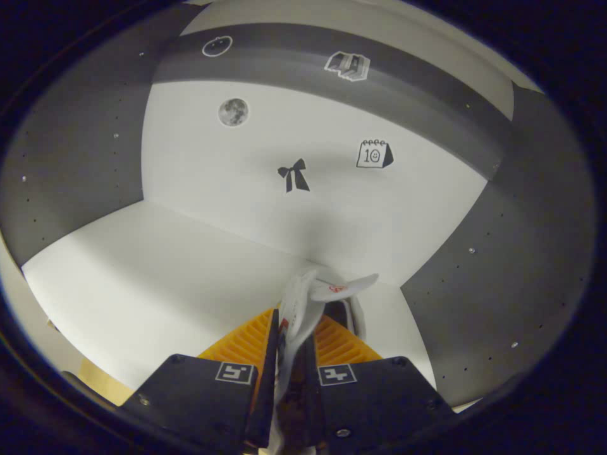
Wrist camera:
Out of the spot at 426,225 and the spot at 213,336, the one further from the camera is the spot at 426,225.
The spot at 195,363 is at a depth of 0.058 m.
From the lens, the spot at 404,306 is about 0.273 m away.
